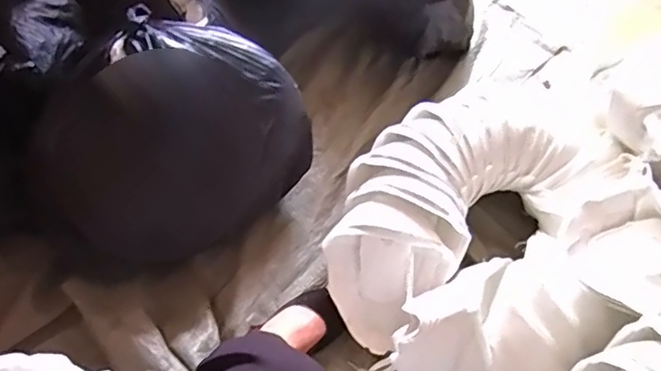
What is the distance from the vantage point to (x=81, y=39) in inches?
37.20

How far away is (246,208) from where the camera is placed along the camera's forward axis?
0.93 m

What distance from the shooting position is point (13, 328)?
904 millimetres

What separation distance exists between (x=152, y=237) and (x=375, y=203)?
0.36 m

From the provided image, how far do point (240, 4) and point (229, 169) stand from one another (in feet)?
1.43

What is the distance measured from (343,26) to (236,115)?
45.2cm

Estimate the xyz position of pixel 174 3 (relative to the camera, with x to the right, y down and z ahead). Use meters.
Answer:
(-0.269, -0.313, 1.007)

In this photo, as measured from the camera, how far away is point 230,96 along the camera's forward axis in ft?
2.99

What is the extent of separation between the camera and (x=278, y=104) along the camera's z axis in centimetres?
94.0

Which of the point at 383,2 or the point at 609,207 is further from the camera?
the point at 383,2

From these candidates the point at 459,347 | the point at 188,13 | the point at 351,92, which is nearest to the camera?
the point at 459,347

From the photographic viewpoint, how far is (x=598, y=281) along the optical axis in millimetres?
814

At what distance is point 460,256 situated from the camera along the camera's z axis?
35.66 inches

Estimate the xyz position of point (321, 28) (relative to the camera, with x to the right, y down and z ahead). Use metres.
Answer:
(-0.020, -0.337, 1.261)

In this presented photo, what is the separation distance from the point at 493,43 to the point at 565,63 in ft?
0.52

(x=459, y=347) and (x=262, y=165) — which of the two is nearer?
(x=459, y=347)

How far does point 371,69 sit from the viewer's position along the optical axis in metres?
1.27

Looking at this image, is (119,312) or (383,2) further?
(383,2)

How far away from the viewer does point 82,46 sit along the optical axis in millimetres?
940

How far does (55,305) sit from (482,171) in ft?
2.33

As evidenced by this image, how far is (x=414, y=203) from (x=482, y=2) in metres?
0.70

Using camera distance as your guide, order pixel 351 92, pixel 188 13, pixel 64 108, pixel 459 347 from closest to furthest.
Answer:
pixel 459 347 < pixel 64 108 < pixel 188 13 < pixel 351 92

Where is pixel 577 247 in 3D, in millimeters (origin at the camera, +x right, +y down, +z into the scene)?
(347, 87, 828)
